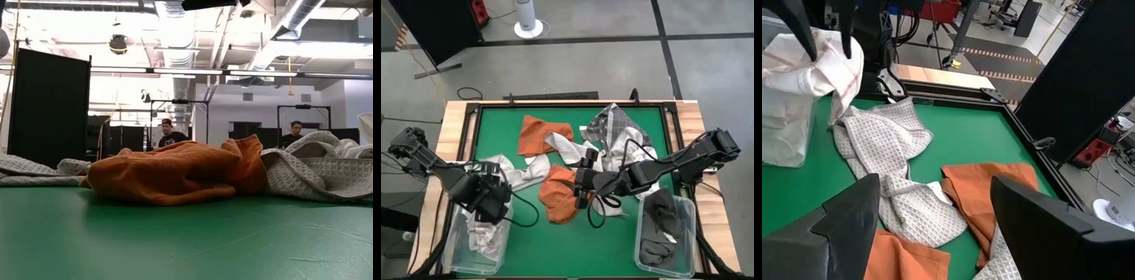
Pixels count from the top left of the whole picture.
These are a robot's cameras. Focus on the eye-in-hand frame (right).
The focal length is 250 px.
Does reaching the peak at 831,57 mean moving the hand left or right?
A: left B: right

A

How far vertically does the peak at 831,57 sit from the gripper's forward line, in the gripper's own frame?
A: 4.3 cm down B: 4.3 cm up

B

Compute the depth of the peak at 831,57 in camera coordinates.
A: 14.8 cm B: 29.0 cm

B

